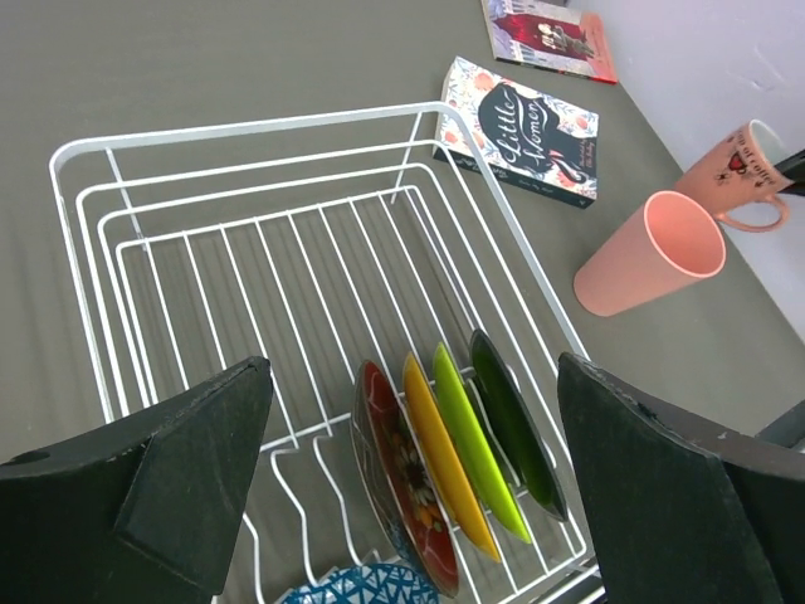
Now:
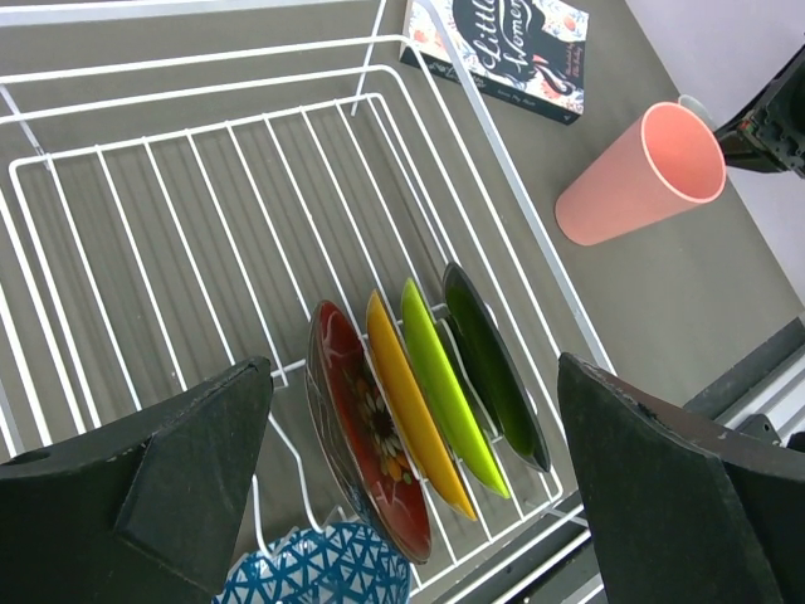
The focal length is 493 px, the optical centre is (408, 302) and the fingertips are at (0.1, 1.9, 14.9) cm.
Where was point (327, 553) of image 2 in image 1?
[363, 592]
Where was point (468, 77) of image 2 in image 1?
[487, 168]
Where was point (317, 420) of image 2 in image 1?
[362, 466]
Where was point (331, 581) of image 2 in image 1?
out of view
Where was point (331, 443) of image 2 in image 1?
[374, 484]
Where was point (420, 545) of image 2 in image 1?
[450, 581]
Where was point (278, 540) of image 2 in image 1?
[319, 578]
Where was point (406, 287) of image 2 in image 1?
[438, 350]
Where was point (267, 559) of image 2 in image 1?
[310, 595]
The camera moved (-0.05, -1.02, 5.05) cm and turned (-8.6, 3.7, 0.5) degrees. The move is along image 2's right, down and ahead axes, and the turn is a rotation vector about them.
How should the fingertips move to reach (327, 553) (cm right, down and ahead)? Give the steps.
Match in image 1: (363, 592)
Lens distortion: small
Without the rotation = (363, 592) rotated by (8.6, -3.7, -0.5) degrees = (337, 502)
Shift in y = 502 - 553 = -51 px
Pixels from centre = 502 - 302 = 200 px
Depth = (focal length * move down - pixels from centre * move ahead) / shift = (493 * (-1.02) - 200 * 5.05) / (-51) = (-502.86 - 1010) / (-51) = -1512.86 / (-51) = 29.7 cm
Right of the camera = (x - centre x) * depth / focal length = (327 - 408) * 29.7 / 493 = -4.9 cm
Down from the camera = (y - centre y) * depth / focal length = (553 - 302) * 29.7 / 493 = 15.1 cm
From the fingertips = (right, down, depth) - fingertips = (-4.9, 15.1, 29.7) - (0.1, 1.9, 14.9) = (-5.0, 13.2, 14.8) cm
Between the fingers? no
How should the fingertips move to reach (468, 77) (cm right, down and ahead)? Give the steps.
Match in image 1: (487, 168)
Lens distortion: small, but the shift is too small to rely on once the turn is undone
Depth ≈ 33.9 cm
Right of the camera = (x - centre x) * depth / focal length = (468 - 408) * 33.9 / 493 = 4.1 cm
Down from the camera = (y - centre y) * depth / focal length = (77 - 302) * 33.9 / 493 = -15.5 cm
From the fingertips = (right, down, depth) - fingertips = (4.1, -15.5, 33.9) - (0.1, 1.9, 14.9) = (4.0, -17.4, 19.0) cm
Between the fingers? no
